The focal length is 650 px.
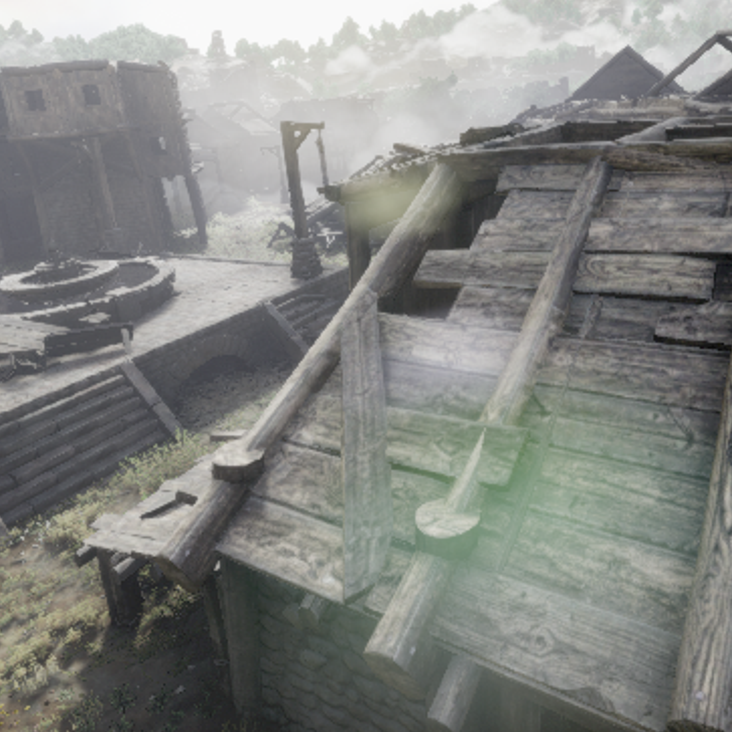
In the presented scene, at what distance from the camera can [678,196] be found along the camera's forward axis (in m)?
7.09

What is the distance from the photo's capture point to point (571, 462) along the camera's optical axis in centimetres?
563

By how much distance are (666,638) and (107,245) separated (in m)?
24.8

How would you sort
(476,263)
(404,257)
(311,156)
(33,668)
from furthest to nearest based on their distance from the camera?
1. (311,156)
2. (33,668)
3. (404,257)
4. (476,263)

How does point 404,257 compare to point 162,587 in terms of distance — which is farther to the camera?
point 162,587

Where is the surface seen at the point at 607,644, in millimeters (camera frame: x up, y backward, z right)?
(-1871, -4643, 1679)

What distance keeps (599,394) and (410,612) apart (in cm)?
250

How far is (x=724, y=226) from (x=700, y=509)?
3171mm

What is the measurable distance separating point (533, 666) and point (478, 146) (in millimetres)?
7889

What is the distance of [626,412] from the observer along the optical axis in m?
5.69

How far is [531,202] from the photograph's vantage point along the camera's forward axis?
8111 mm

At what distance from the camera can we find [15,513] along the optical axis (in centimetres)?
1244

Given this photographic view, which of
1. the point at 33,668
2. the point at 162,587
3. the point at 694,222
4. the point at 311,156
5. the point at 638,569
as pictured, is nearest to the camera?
the point at 638,569

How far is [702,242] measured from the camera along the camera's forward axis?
6.38m

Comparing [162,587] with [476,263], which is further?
[162,587]

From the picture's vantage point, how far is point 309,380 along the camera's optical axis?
24.8 feet

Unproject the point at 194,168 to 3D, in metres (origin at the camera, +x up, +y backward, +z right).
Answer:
(11.39, -36.38, -9.68)

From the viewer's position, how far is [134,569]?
28.6 ft

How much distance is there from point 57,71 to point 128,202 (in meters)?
6.94

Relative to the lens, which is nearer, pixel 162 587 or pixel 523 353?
pixel 523 353

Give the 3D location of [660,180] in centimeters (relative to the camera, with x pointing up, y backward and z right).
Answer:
(227, -738, 361)

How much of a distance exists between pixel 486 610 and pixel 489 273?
3.86 meters

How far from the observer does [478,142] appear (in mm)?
10347
